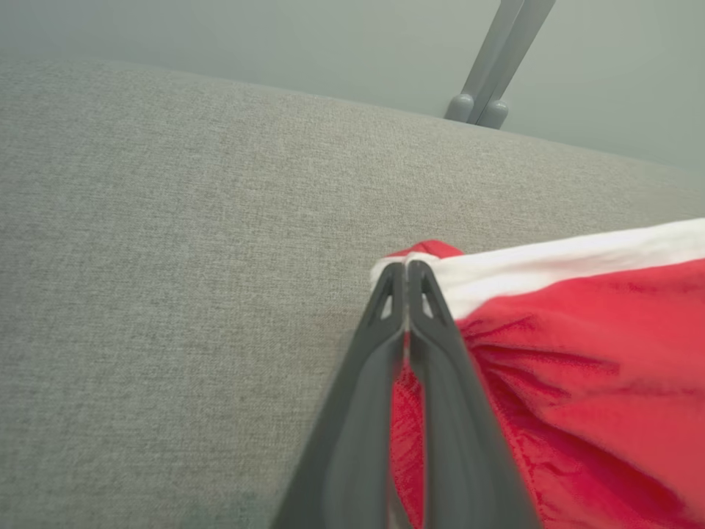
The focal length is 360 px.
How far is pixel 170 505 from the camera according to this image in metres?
0.13

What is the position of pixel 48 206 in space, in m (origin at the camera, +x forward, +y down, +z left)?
(0.182, -0.028, 0.145)

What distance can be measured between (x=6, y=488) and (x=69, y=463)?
1.9 centimetres

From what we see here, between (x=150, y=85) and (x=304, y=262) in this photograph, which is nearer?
(x=304, y=262)

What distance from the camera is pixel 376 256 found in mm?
197

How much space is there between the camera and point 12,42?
0.50 m

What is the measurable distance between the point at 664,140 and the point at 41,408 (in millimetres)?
926

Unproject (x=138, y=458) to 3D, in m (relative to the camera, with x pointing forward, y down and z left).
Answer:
(0.135, 0.069, 0.076)

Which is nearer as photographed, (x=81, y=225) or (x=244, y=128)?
(x=81, y=225)

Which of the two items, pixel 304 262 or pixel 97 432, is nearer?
pixel 97 432

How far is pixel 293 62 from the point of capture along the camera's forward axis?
526 millimetres

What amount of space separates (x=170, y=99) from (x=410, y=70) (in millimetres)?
400

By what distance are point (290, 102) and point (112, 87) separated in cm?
11.4

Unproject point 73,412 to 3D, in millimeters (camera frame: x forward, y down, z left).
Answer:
(139, 54, 101)

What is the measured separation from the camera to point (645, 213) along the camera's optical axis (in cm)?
27.4

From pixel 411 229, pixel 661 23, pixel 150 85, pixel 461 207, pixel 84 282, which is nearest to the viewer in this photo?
pixel 84 282

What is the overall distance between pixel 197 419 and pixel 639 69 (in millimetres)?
741

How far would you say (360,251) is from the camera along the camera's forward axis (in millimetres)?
197

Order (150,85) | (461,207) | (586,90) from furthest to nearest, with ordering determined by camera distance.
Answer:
(586,90), (150,85), (461,207)

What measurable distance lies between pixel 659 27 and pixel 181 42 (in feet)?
2.27

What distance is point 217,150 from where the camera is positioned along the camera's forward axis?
8.77 inches

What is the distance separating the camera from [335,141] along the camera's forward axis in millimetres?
250

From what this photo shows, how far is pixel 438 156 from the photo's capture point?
26.5 centimetres
